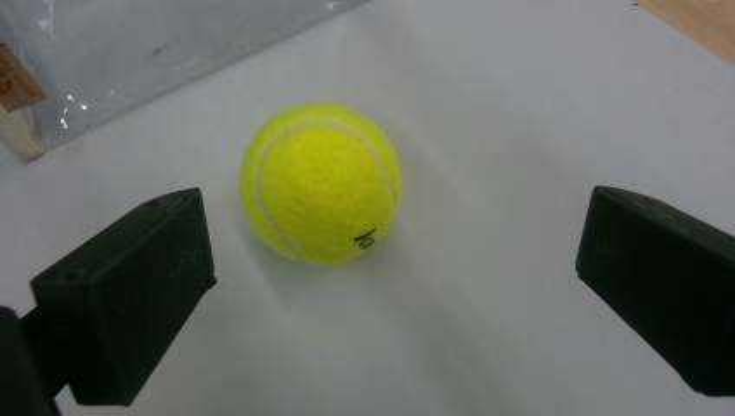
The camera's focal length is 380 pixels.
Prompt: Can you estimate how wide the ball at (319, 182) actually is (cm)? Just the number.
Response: 6.3

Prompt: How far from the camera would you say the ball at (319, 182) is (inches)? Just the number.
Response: 5.2

